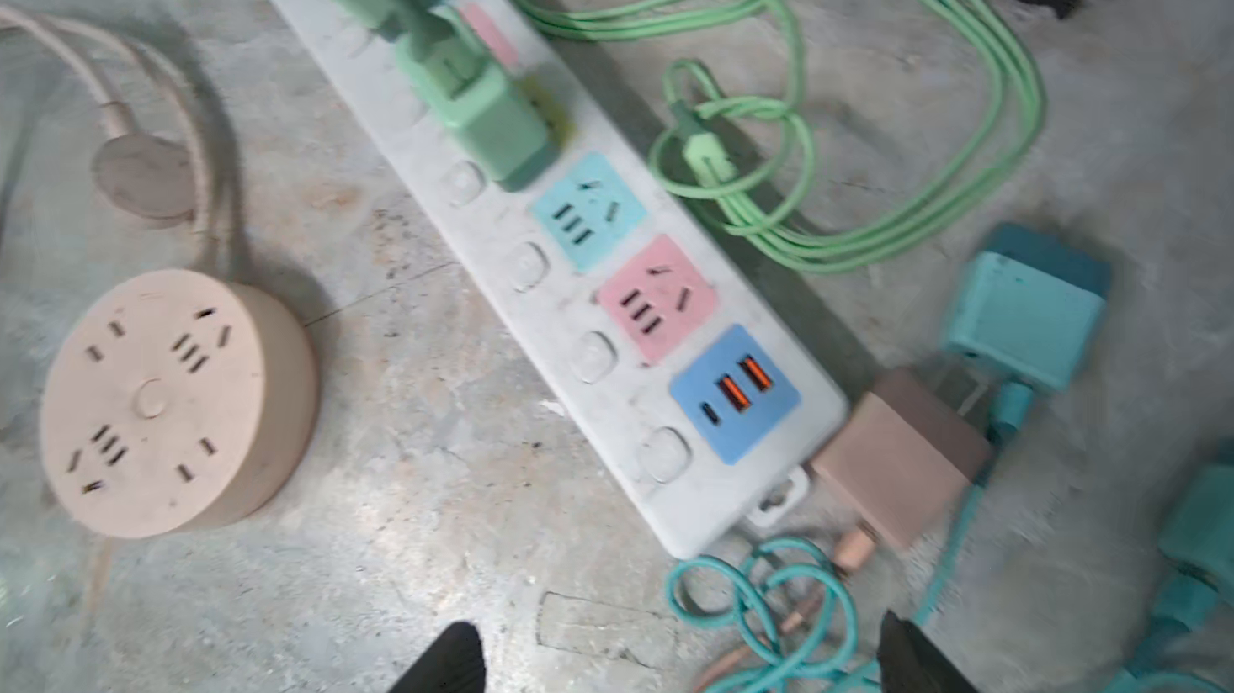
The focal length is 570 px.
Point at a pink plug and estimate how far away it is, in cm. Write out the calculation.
Position in the image: (893, 469)
Endpoints: (858, 512), (947, 406)
Size in pixels = √((947 − 858)² + (512 − 406)²) = 138 px
True size ≈ 4.5 cm
Depth = focal length × true size ÷ size in pixels = 570 × 4.5 ÷ 138 = 18.6 cm
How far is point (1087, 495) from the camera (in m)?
0.204
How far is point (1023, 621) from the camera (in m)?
0.200
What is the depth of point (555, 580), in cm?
22.3
